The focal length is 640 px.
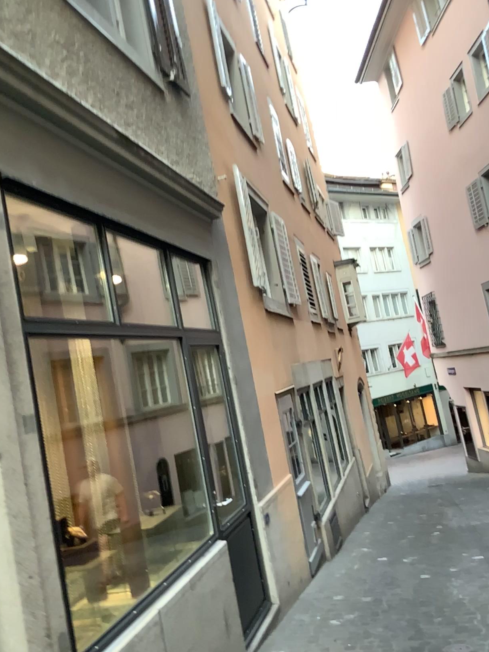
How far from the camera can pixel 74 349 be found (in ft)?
14.2

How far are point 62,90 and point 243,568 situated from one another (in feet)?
11.5

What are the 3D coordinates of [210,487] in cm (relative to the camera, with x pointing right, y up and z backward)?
(-25, -119, -474)

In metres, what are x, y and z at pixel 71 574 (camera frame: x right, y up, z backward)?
(-0.77, -1.11, -2.88)

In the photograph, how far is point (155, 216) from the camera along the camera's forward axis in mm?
4635

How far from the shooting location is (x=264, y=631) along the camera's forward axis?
496 centimetres

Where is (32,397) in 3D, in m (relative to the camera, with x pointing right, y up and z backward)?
(-0.92, -0.31, -2.78)

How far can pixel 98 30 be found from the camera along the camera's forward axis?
13.9 feet

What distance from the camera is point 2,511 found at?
2.49 metres

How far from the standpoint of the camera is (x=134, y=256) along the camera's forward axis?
4563mm

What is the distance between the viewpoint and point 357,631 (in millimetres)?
4660

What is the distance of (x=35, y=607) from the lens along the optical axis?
2531 millimetres

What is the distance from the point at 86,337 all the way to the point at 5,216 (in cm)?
75

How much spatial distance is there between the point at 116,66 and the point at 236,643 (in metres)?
4.08

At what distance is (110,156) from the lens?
4014 mm
